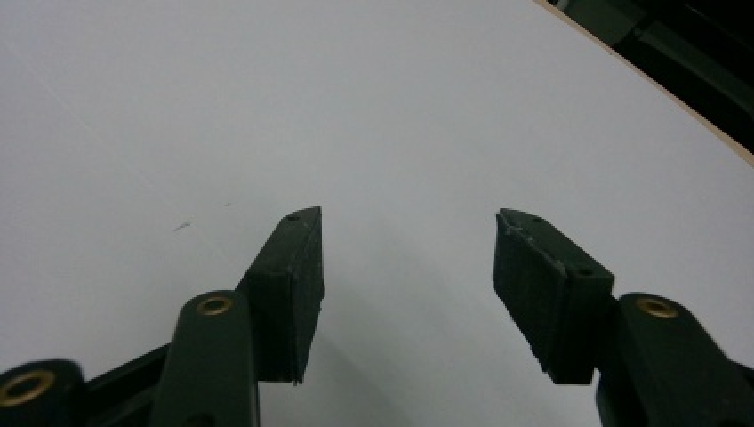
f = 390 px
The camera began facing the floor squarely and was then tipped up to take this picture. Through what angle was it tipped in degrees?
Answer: 37
